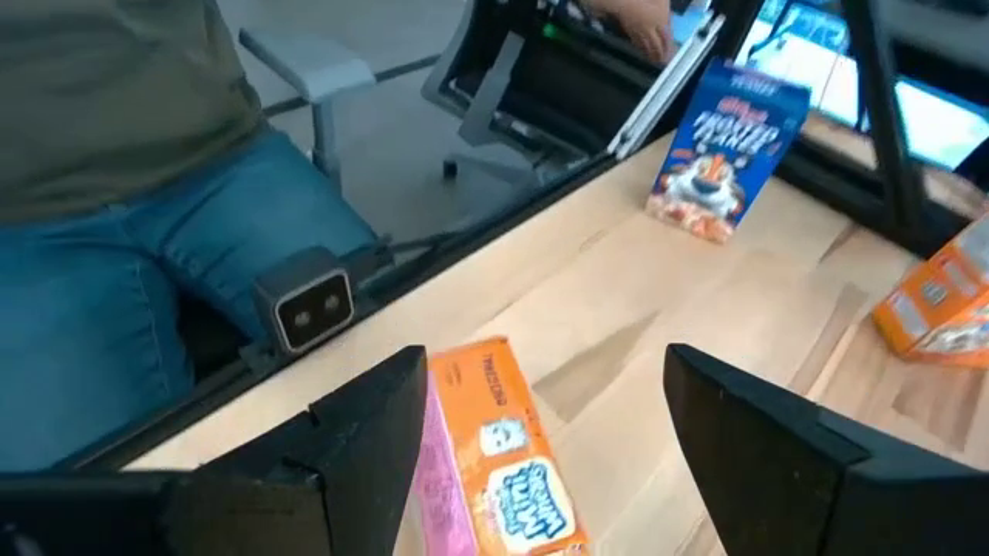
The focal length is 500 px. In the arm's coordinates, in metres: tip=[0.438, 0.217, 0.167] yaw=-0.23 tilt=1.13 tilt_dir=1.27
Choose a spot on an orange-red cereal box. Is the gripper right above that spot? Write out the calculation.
Orange-red cereal box: pixel (496, 504)
Going straight down, the gripper lands at: (514, 457)
Offset right in the image ≈ -0.005 m
Offset up in the image ≈ -0.014 m
Image right, in the arm's axes = (cos(yaw), sin(yaw)) = (cos(-0.23), sin(-0.23)) = (0.974, -0.228)
Image up, in the arm's axes = (-sin(yaw), cos(yaw)) = (0.228, 0.974)
Move = offset right × image right + offset up × image up = -0.005 × (0.974, -0.228) + (-0.014) × (0.228, 0.974) = (-0.008, -0.012) m
Target = tip + move = (0.438, 0.217) + (-0.008, -0.012) = (0.430, 0.205) m
Length of the move = √((-0.008)² + (-0.012)²) = 0.014 m
Lined up (within 0.02 m)? 0.014 < 0.02, so yes
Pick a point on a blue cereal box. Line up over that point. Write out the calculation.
Blue cereal box: pixel (747, 110)
Going straight down, the gripper lands at: (514, 457)
Offset right in the image ≈ 0.163 m
Offset up in the image ≈ 0.255 m
Image right, in the arm's axes = (cos(yaw), sin(yaw)) = (cos(-0.23), sin(-0.23)) = (0.974, -0.228)
Image up, in the arm's axes = (-sin(yaw), cos(yaw)) = (0.228, 0.974)
Move = offset right × image right + offset up × image up = 0.163 × (0.974, -0.228) + 0.255 × (0.228, 0.974) = (0.217, 0.211) m
Target = tip + move = (0.438, 0.217) + (0.217, 0.211) = (0.655, 0.428) m
Length of the move = √(0.217² + 0.211²) = 0.303 m
Lined up before moving (within 0.02 m)? 0.303 ≥ 0.02, so no
